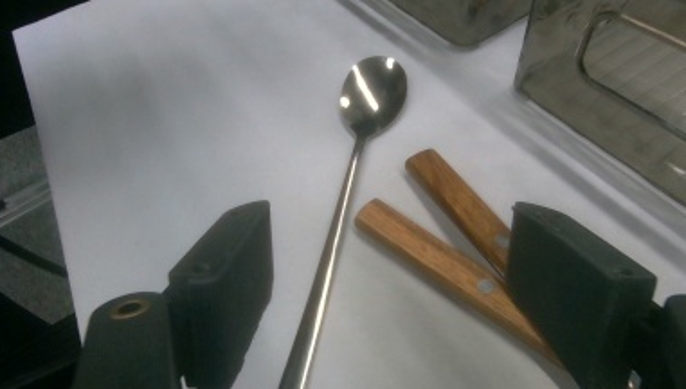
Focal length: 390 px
Compared with pixel (400,69), is pixel (602,260) farther from the camera?
a: Yes
b: No
Answer: b: No
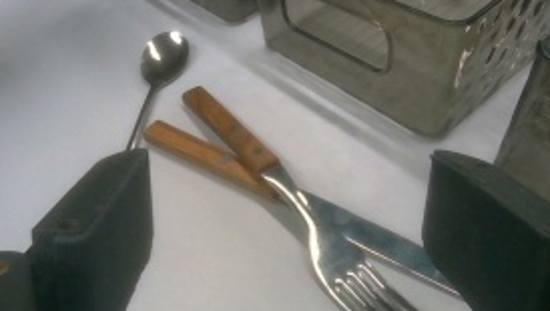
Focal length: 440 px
Compared with pixel (9,159), is the fork at (330,257) farther from the camera?
a: Yes
b: No
Answer: b: No
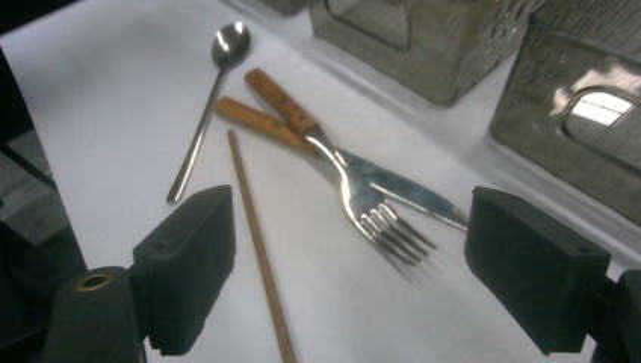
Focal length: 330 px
Compared with the knife at (260,123), is the wooden-handled fork at (356,188) farther from the camera?
a: Yes
b: No
Answer: b: No
